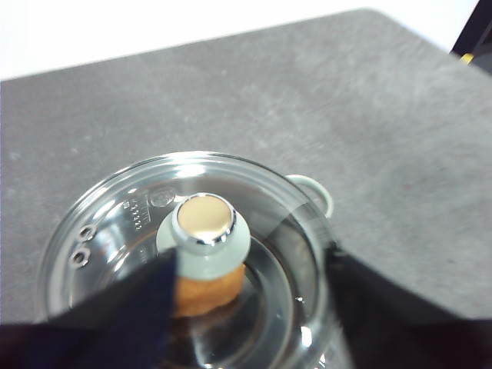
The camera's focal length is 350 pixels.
The lid @ (116, 230): how far in front of the fingers, along the direction the hand points? [m]
=> About 0.174 metres along the axis.
The knob @ (203, 235): how far in front of the fingers, along the direction the hand points? [m]
=> About 0.094 metres along the axis.
Does the ray from the fingers go within 0.023 metres of the knob @ (203, 235)? Return a boolean.
=> false
How far do I need to slide sideways to line up with the lid @ (116, 230)? [m]
=> Roughly 0.125 metres left for the lid @ (116, 230).
